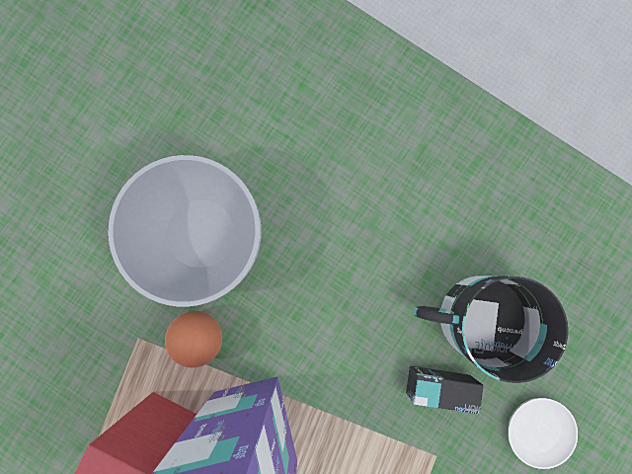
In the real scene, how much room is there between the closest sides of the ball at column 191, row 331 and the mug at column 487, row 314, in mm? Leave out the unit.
195
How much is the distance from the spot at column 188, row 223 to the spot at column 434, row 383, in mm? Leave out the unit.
304
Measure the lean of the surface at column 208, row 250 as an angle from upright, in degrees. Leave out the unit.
90
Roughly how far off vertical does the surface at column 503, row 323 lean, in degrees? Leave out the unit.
90
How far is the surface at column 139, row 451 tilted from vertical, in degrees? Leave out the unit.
0
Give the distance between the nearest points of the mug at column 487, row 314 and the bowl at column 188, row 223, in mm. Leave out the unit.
163
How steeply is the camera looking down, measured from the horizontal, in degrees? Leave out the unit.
87
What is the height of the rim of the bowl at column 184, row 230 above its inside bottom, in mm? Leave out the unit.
62
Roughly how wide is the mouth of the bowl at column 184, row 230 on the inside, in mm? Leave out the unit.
134
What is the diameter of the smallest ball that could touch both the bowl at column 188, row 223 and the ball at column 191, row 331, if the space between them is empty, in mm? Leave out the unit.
14
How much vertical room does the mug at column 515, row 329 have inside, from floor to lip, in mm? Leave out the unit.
77
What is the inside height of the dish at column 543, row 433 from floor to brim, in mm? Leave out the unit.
13
